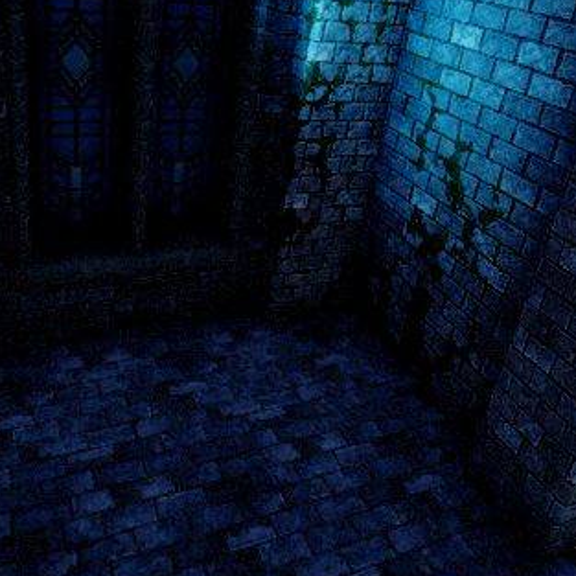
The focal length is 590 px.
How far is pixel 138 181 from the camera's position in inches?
202

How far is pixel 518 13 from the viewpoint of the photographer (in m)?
4.28

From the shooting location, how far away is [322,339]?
6459mm

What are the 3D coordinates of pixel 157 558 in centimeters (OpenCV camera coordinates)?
(-88, 174, 424)

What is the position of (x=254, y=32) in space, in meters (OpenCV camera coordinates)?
(-0.29, -2.24, 4.83)

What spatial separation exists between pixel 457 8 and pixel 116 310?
14.0 ft

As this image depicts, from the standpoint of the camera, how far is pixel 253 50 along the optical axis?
491cm

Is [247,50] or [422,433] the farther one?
[422,433]

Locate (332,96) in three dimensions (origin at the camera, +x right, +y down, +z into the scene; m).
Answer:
(0.41, -1.80, 5.31)

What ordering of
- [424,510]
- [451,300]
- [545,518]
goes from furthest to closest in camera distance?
[451,300], [424,510], [545,518]

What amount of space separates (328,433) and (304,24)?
3580mm

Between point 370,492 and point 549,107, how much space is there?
10.5ft

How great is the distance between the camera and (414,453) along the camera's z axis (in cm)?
538

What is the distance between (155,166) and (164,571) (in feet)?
11.0

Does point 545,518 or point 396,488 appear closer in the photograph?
point 545,518

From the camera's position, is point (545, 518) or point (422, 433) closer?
point (545, 518)

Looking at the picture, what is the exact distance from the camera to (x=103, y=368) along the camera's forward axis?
5569mm

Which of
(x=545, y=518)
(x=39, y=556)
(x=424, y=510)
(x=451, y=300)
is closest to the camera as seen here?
(x=39, y=556)

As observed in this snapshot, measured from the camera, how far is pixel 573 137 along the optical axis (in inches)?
162

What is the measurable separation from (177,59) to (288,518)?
153 inches

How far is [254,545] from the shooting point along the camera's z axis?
14.6 feet

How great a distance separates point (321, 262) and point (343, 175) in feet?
3.32

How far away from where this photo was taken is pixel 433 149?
536 cm
